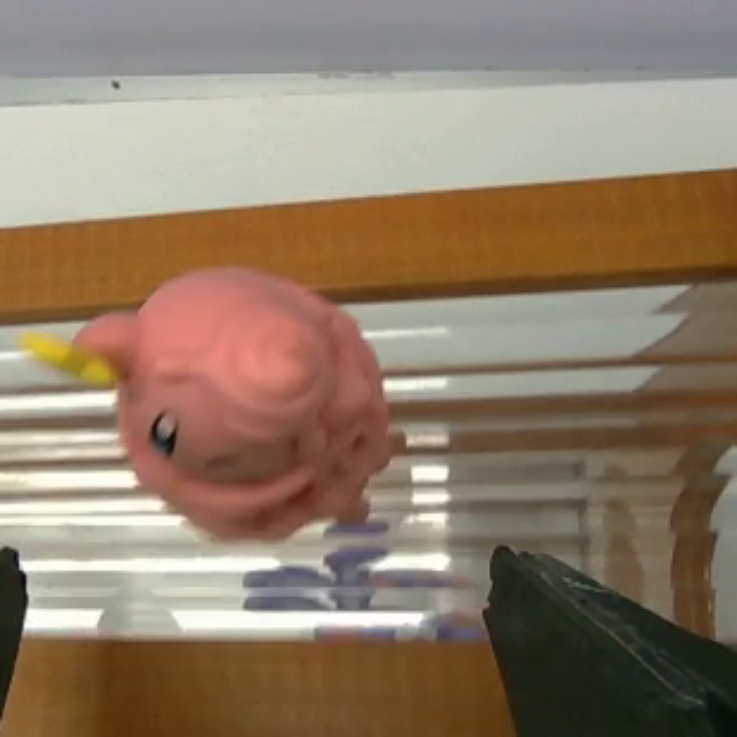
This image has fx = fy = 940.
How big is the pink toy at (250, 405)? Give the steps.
Actual span ≈ 3.6 cm
Opposite edges: (188, 274), (305, 522)
Apparent span = sqrt((305 - 188)^2 + (522 - 274)^2) = 274 px
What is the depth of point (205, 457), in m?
0.117
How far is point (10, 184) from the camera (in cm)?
53.9
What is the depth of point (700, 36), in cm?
47.4
